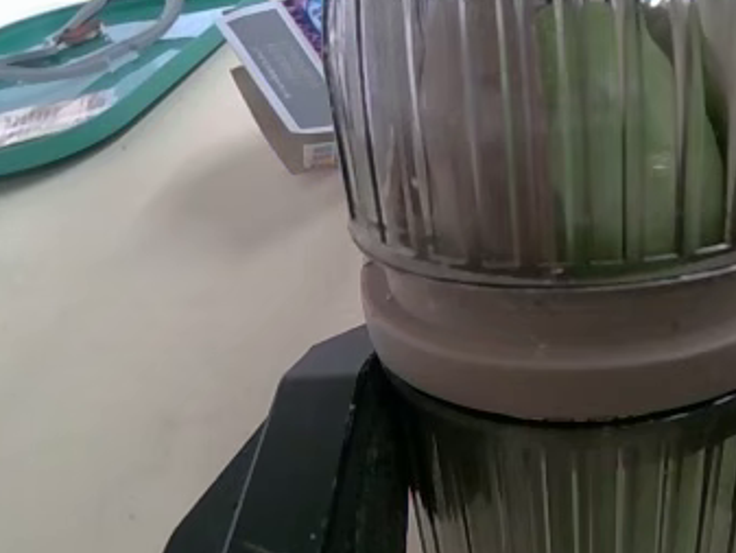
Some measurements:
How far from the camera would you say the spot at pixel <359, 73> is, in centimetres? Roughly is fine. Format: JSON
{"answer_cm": 7}
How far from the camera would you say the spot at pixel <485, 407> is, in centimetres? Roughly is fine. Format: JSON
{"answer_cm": 7}
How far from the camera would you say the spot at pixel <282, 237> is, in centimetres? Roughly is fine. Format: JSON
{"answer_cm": 28}
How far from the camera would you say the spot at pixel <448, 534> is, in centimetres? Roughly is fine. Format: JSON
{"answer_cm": 9}
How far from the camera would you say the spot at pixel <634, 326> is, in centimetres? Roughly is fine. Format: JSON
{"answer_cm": 6}
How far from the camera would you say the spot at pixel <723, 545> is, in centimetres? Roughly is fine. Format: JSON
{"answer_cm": 8}
